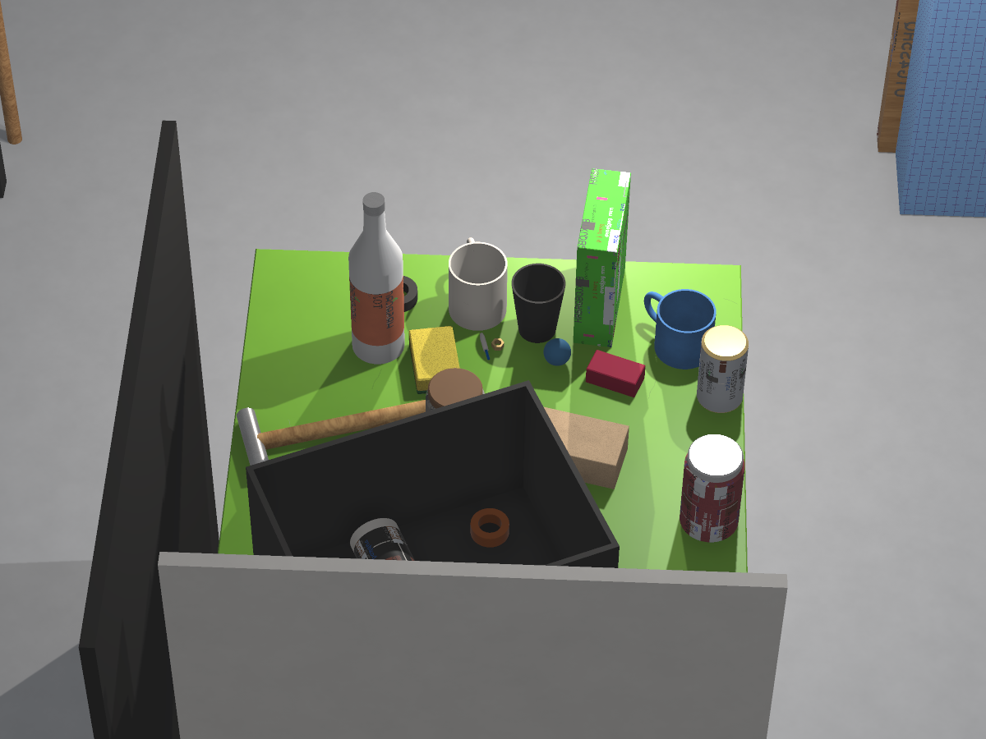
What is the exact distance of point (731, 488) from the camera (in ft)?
13.036

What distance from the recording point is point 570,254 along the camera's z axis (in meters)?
5.473

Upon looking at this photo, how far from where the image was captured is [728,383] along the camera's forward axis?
13.641ft

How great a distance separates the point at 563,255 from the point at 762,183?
42.3 centimetres

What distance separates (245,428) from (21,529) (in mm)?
1020

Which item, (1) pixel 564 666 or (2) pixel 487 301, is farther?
(2) pixel 487 301

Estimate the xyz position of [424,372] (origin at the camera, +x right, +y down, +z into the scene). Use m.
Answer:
(-0.098, 0.004, 4.214)

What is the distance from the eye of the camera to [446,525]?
407.1 cm

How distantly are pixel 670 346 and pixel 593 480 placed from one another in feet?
0.819

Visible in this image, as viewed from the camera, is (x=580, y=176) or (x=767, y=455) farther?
(x=580, y=176)

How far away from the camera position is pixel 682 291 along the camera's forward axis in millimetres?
4258

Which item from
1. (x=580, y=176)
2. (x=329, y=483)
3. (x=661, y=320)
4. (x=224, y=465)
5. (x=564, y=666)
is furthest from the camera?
(x=580, y=176)

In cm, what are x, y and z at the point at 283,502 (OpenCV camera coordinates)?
(-27.9, 17.6, 393.0)

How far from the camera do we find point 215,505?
5084 mm

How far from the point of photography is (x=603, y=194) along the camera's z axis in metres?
4.208

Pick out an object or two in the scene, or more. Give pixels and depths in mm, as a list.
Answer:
- bottle (376, 288): 4143 mm

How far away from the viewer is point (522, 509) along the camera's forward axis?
161.06 inches

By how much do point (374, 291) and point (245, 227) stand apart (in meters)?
1.405
